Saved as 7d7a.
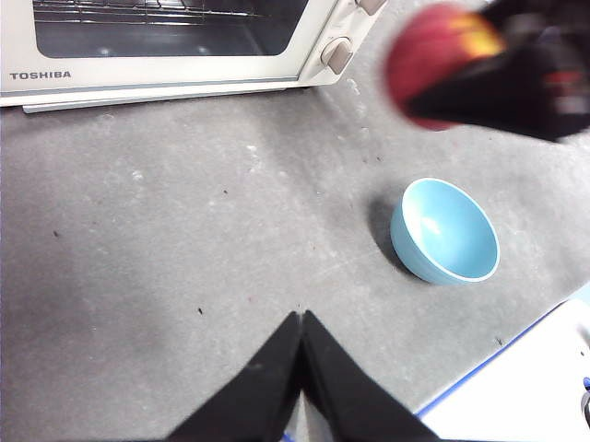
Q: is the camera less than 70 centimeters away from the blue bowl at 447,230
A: yes
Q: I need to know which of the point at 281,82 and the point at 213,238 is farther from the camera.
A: point at 281,82
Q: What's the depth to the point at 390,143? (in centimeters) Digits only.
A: 57
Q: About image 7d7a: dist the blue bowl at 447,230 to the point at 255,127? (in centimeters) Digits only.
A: 25
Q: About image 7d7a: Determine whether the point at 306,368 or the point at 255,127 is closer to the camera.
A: point at 306,368
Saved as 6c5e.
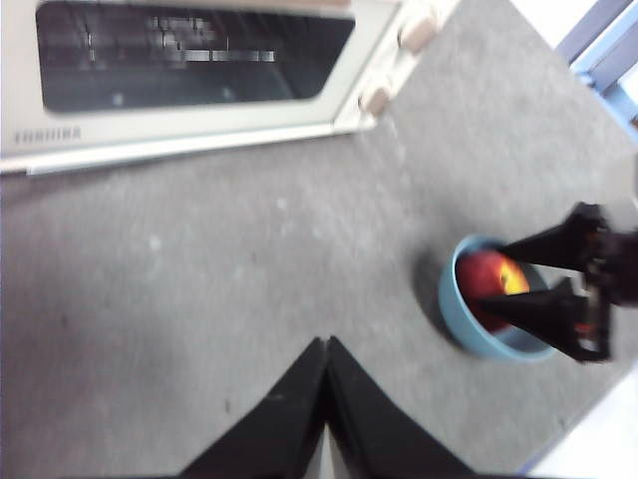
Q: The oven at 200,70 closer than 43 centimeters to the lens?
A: yes
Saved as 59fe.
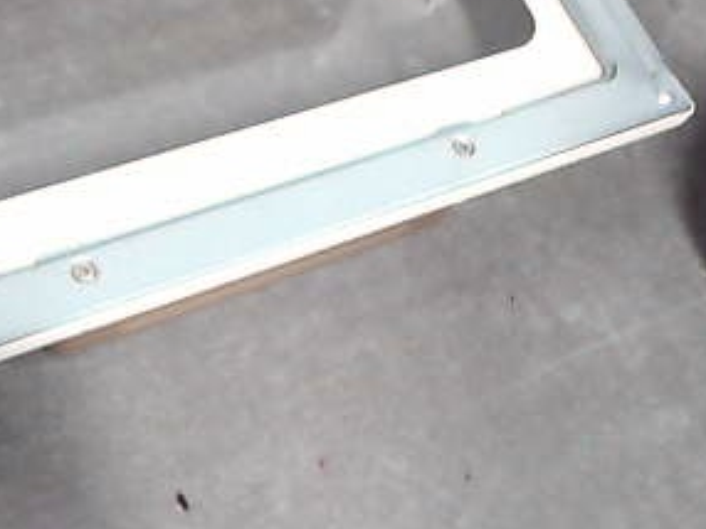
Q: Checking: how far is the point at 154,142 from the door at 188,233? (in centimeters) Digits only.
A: 7
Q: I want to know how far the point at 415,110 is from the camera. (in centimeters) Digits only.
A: 34
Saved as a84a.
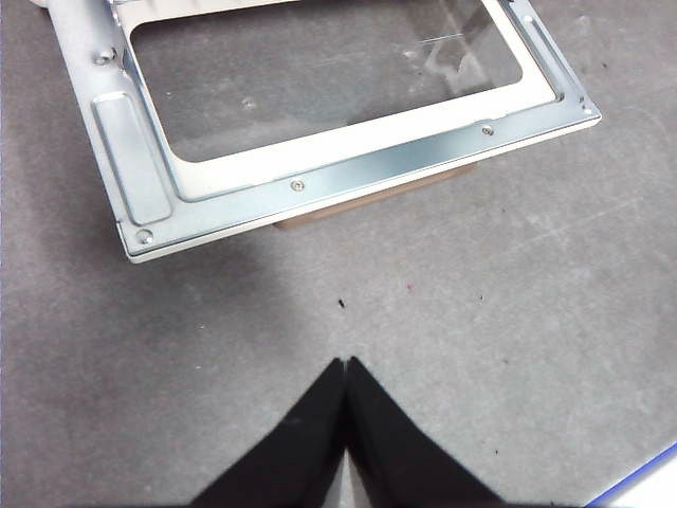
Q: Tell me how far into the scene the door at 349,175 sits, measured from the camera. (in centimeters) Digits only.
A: 25
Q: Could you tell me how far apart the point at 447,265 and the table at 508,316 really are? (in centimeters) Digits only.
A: 5
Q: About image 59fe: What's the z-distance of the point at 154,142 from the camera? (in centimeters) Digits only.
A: 36
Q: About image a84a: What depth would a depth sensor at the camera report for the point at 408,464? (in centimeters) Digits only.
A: 7
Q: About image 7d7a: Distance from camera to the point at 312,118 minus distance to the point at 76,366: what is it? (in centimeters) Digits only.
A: 24
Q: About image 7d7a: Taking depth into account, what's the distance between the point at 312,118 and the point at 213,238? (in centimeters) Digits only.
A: 23
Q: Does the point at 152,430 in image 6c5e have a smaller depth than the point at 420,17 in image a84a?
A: yes
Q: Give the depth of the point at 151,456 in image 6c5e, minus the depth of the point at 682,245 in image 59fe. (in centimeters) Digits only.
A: -12
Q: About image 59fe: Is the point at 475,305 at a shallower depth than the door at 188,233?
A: no
